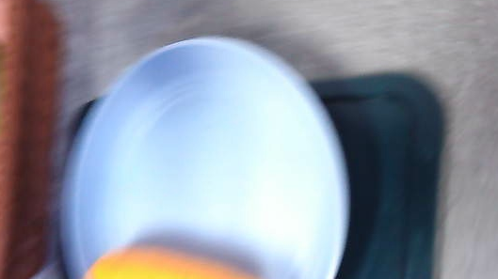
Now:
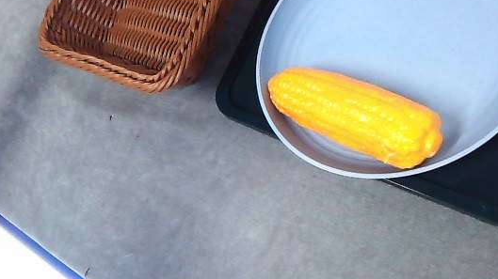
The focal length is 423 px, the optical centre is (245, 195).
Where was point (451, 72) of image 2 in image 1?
[269, 208]
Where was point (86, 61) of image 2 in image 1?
out of view
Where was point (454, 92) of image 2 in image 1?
[279, 233]
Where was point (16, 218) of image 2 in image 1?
out of view
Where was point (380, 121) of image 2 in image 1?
out of view
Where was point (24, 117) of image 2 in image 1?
out of view
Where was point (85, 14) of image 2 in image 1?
out of view
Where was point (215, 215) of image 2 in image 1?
out of view
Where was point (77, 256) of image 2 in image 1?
out of view
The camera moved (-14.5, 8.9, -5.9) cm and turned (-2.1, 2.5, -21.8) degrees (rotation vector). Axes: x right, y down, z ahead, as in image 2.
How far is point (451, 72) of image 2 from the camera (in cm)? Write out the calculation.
Same point in image 1: (269, 208)
Lens distortion: small
Corrected for the turn = (269, 208) rotated by (2.1, -2.5, 21.8) degrees = (247, 197)
Disparity in x = 247 − 451 = -204 px
Pixels from centre = 247 − 245 = 2 px
Depth = (focal length × move right − pixels from centre × move ahead) / disparity = (423 × (-14.5) − 2 × (-5.9)) / (-204) = (-6133.5 − (-11.8)) / (-204) = -6121.7 / (-204) = 30.0 cm
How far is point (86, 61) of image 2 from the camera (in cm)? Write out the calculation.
Same point in image 1: out of view, so can't triangulate
Depth by eye ≈ 38.8 cm
